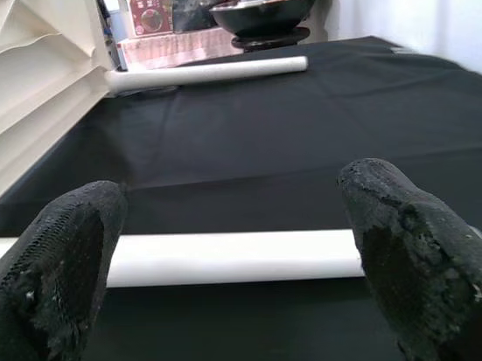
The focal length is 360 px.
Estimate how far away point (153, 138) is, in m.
0.475
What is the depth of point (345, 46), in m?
0.757
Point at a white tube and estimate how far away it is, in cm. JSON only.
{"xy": [191, 75], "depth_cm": 66.6}
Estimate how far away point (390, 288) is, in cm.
7.5
